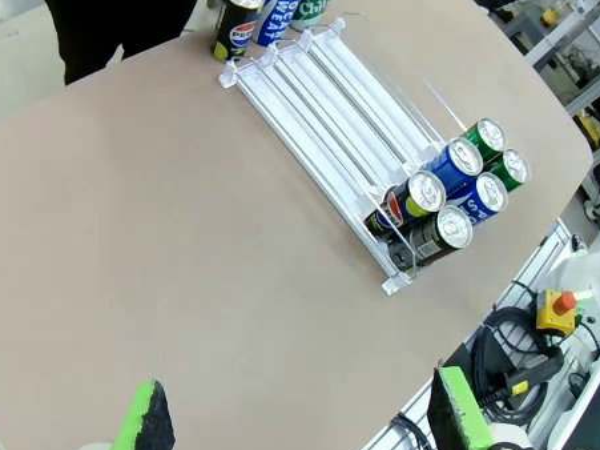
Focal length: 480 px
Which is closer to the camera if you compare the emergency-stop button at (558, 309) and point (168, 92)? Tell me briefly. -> Weighing the emergency-stop button at (558, 309) against point (168, 92) for camera distance, the nearer is point (168, 92).
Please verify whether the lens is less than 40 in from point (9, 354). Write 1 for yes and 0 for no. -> 1
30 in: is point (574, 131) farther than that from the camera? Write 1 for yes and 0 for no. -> 1
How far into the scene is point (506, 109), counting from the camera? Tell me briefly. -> The estimated depth of point (506, 109) from the camera is 34.6 in.
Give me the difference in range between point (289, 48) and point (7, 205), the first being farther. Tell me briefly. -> From the camera, point (289, 48) is more distant than point (7, 205) by 8.5 in.
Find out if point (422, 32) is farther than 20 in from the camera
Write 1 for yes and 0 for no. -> 1
